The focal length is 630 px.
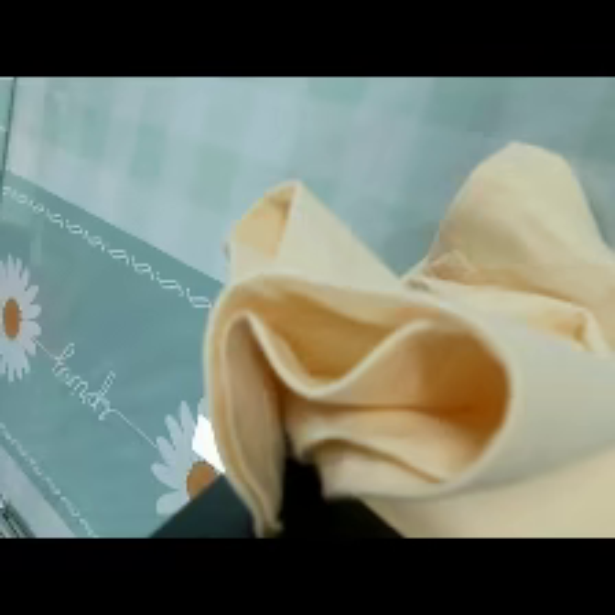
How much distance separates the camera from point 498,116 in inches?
10.86

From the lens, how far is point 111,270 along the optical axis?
511 millimetres

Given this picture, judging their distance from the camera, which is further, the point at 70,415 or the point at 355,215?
the point at 70,415

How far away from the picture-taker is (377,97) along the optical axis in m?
0.322

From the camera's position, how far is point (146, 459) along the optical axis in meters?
0.488

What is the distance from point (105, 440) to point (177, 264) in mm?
177

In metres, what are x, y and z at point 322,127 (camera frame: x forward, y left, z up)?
(0.348, -0.031, 0.118)

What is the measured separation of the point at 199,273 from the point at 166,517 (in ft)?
0.613

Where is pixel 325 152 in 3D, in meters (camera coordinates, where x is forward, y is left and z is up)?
(0.347, -0.032, 0.105)

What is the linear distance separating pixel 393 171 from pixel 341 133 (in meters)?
0.043

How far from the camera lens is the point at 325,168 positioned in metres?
0.347

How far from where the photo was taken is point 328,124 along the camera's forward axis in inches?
13.60

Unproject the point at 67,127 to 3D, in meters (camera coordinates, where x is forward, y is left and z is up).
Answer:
(0.550, 0.174, 0.187)

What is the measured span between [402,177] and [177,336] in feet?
0.674

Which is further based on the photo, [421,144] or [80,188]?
[80,188]

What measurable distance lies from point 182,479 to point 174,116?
25.9 cm

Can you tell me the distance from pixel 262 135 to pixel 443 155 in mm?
127

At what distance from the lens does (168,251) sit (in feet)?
1.484

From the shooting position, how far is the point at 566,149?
0.837 feet

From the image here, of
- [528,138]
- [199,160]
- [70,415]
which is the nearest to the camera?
[528,138]

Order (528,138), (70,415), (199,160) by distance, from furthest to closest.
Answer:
(70,415)
(199,160)
(528,138)

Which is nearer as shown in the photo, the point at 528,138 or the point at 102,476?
the point at 528,138

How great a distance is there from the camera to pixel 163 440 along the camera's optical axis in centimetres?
47.1
